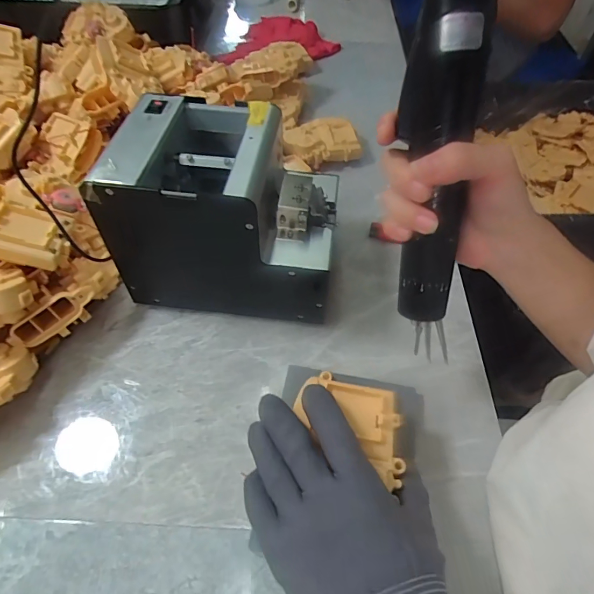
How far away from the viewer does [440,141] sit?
236mm

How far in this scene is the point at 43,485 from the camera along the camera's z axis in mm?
304

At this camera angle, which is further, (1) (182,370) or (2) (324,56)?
(2) (324,56)

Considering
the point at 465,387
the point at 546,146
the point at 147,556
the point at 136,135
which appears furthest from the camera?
the point at 546,146

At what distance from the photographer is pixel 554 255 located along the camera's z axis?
0.27 m

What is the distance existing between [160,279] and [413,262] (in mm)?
218

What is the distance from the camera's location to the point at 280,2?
888mm

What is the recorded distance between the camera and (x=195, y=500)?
29.9 cm

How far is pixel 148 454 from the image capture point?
0.32 meters

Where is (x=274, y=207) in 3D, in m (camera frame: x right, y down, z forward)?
(-0.020, -0.080, 0.372)

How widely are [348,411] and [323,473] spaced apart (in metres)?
0.06

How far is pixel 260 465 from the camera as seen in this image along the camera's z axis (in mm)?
250

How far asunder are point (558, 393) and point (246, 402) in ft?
0.93

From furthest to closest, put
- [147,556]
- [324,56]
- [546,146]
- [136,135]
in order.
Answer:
[546,146] → [324,56] → [136,135] → [147,556]

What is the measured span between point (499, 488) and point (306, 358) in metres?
0.17

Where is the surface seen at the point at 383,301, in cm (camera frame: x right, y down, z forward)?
(8.5, 0.4, 40.7)

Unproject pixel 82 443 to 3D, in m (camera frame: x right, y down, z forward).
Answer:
(-0.168, 0.115, 0.322)

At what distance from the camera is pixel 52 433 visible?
0.33m

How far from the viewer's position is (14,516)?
0.29 m

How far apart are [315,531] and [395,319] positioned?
0.22 meters

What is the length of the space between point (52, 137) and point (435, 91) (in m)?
0.43

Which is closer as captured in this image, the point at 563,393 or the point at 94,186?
the point at 94,186

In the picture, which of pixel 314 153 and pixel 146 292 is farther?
pixel 314 153
